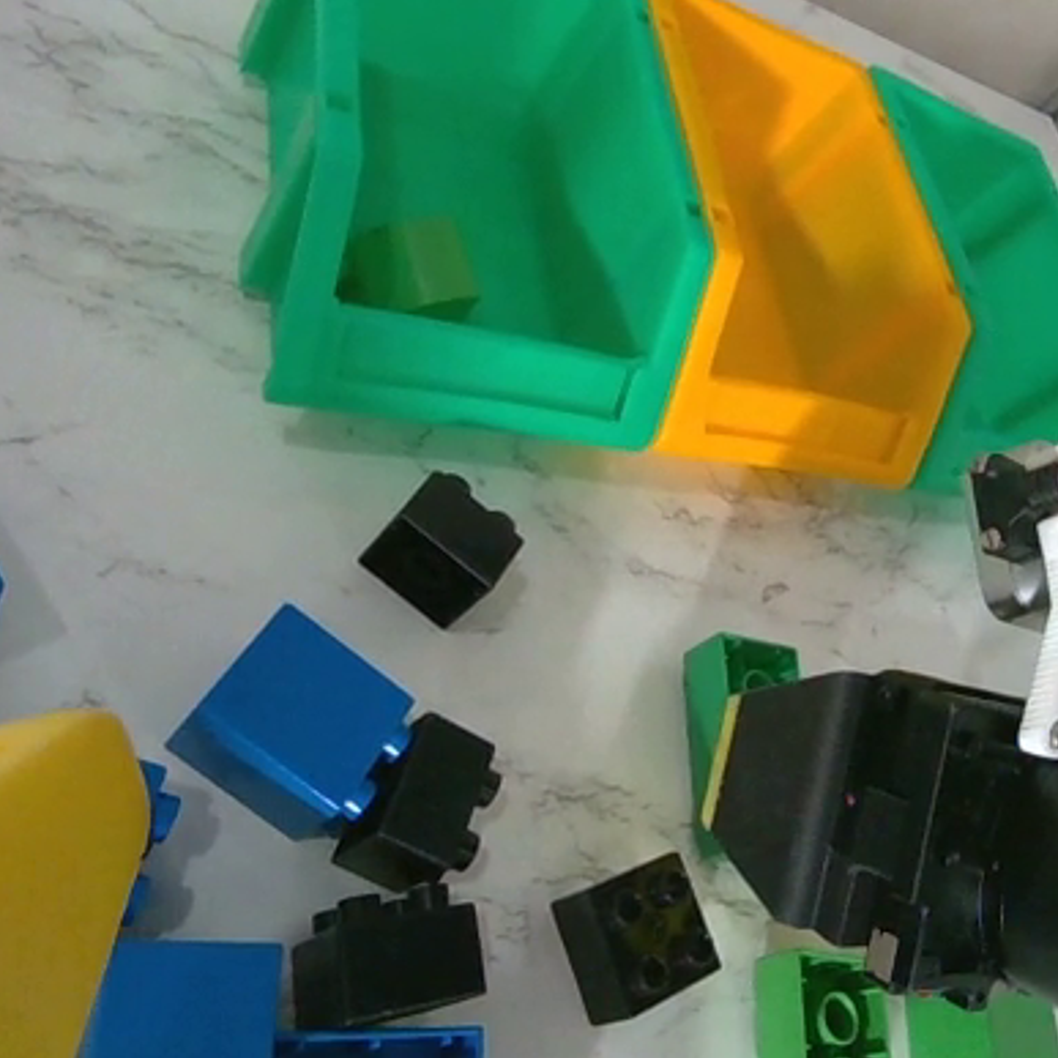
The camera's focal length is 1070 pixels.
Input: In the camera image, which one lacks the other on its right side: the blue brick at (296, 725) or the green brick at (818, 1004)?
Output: The green brick
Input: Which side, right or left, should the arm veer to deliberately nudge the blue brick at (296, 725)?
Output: Left
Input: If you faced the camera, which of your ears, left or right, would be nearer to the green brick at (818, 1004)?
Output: Left
